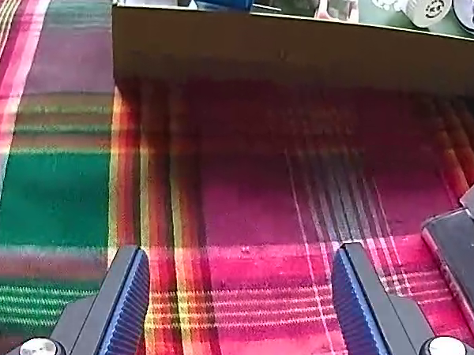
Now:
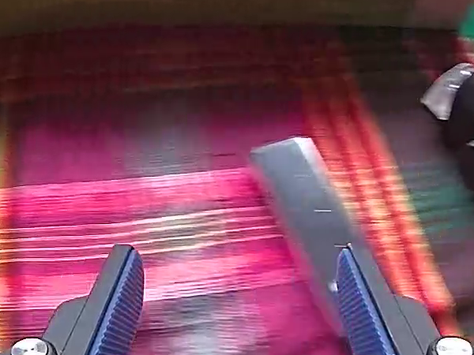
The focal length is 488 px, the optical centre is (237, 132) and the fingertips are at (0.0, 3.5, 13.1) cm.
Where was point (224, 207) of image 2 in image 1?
[400, 273]
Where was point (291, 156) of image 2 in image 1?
[461, 227]
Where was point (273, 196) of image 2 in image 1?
[448, 264]
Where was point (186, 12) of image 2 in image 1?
[339, 74]
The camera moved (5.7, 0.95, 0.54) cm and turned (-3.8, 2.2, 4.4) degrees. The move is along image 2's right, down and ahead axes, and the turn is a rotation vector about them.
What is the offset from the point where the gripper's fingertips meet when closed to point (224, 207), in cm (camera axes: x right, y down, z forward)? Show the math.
Same point in image 1: (400, 273)
Lens distortion: too large to triangulate
Estimated depth ~ 15.3 cm
Right of the camera = (x - centre x) * depth / focal length = (224 - 237) * 15.3 / 488 = -0.4 cm
Down from the camera = (y - centre y) * depth / focal length = (207 - 132) * 15.3 / 488 = 2.4 cm
Offset = (right, down, depth) - fingertips = (-0.4, 2.4, 15.3) - (0.0, 3.5, 13.1) = (-0.4, -1.1, 2.2) cm
Between the fingers? no
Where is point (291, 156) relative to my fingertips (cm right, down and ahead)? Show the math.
Same point in image 1: (461, 227)
Lens distortion: too large to triangulate
Estimated depth ~ 15.9 cm
Right of the camera = (x - centre x) * depth / focal length = (291 - 237) * 15.9 / 488 = 1.8 cm
Down from the camera = (y - centre y) * depth / focal length = (156 - 132) * 15.9 / 488 = 0.8 cm
Offset = (right, down, depth) - fingertips = (1.8, 0.8, 15.9) - (0.0, 3.5, 13.1) = (1.8, -2.7, 2.8) cm
Between the fingers? no
